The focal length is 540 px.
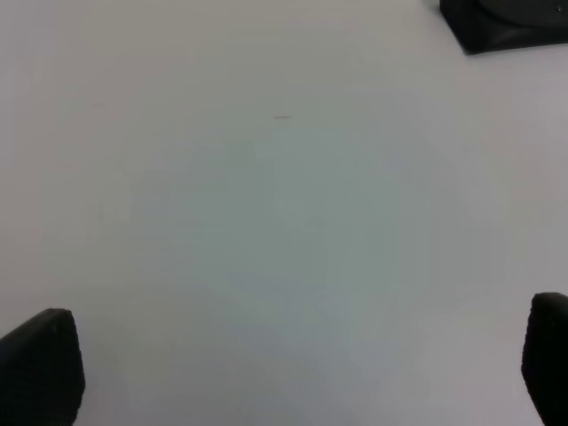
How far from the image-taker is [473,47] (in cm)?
48.0

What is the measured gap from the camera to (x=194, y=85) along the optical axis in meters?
0.442

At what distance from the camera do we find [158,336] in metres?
0.343

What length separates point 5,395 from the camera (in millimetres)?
92

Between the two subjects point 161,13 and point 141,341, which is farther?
point 161,13

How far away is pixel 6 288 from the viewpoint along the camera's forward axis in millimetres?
348

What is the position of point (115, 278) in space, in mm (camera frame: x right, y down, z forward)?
(-112, 42, 358)

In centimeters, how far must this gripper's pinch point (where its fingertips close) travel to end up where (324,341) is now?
23.9

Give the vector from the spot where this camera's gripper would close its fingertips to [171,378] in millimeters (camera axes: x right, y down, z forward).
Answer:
(-74, 72, 212)

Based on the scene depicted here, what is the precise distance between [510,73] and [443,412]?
301 millimetres

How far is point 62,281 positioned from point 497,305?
0.291 meters

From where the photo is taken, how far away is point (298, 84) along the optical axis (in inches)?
17.80

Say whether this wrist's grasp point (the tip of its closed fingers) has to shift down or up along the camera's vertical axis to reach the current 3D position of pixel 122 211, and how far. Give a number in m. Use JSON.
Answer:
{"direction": "up", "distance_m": 0.030}

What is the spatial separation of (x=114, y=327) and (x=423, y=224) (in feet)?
0.741

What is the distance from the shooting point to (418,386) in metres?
0.344

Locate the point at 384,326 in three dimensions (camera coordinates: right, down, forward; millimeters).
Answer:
(65, 74, 360)

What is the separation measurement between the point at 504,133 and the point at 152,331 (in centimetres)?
31.6

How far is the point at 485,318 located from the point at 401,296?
58 mm

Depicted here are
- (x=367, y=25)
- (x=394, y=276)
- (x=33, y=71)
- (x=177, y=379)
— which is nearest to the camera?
(x=177, y=379)

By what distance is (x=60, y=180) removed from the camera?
389 mm

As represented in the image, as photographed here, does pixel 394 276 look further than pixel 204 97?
No

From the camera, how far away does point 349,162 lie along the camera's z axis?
420 mm

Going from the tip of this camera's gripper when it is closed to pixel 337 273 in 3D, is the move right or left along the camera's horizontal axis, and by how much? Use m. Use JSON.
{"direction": "right", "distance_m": 0.032}

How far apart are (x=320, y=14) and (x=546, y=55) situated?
0.679ft

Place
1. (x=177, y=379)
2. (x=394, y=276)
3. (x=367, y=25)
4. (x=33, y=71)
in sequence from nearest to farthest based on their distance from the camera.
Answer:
1. (x=177, y=379)
2. (x=394, y=276)
3. (x=33, y=71)
4. (x=367, y=25)

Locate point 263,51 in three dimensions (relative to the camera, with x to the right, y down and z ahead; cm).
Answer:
(-2.0, -13.9, 46.5)

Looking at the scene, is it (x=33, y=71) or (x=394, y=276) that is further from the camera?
(x=33, y=71)
